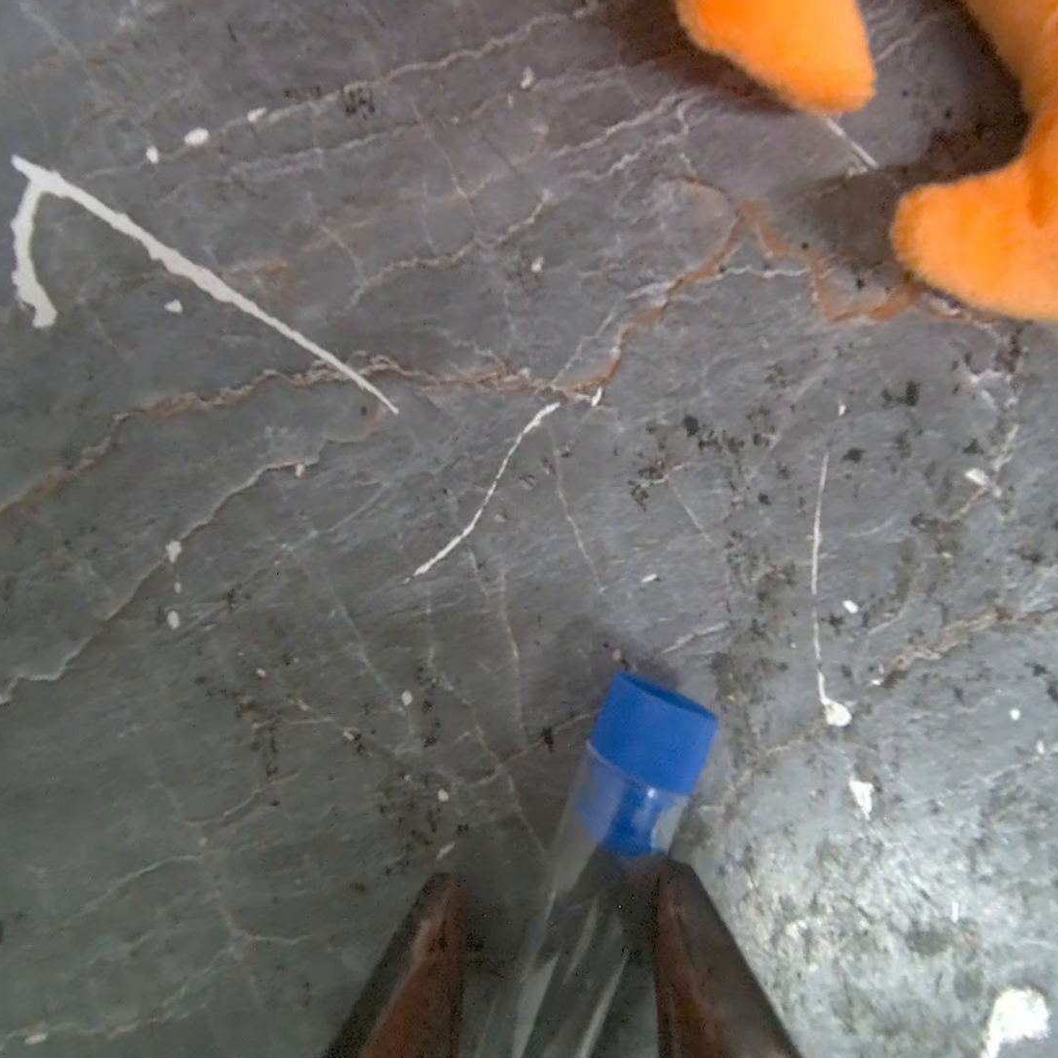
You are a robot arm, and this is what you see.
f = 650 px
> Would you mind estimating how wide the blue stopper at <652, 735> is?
1.6cm
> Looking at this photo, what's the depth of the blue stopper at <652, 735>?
8.7cm
